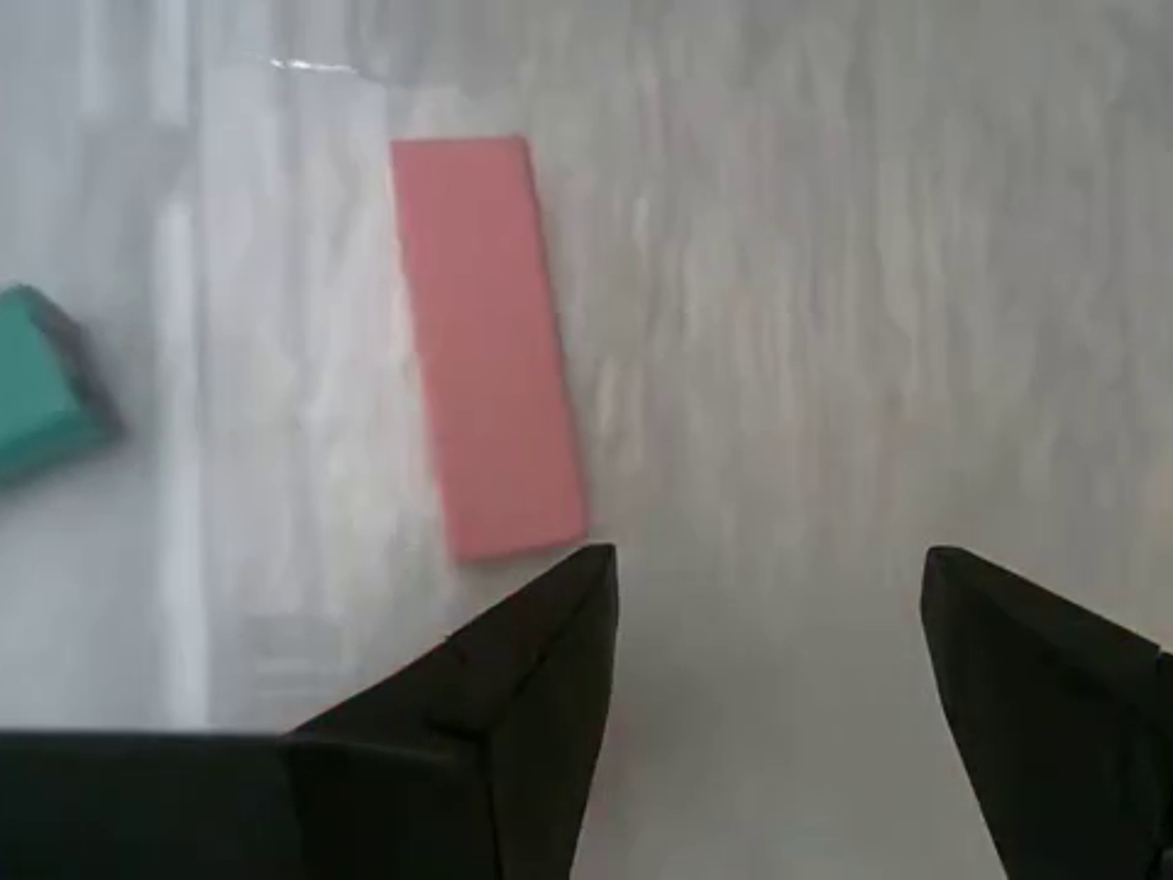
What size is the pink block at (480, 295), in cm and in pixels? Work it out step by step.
Real size ~ 7.5 cm
Opposite edges: (456, 140), (520, 551)
Size in pixels = sqrt((520 - 456)**2 + (551 - 140)**2) = 416 px
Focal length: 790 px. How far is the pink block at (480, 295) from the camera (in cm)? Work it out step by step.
Distance from the camera = focal length * real size / size in pixels = 790 * 7.5 / 416 = 14.2 cm
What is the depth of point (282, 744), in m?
0.037
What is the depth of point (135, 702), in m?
0.130
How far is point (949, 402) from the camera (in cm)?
17.7
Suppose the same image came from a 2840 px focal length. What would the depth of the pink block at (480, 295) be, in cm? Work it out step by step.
Distance from the camera = focal length * real size / size in pixels = 2840 * 7.5 / 416 = 51.2 cm
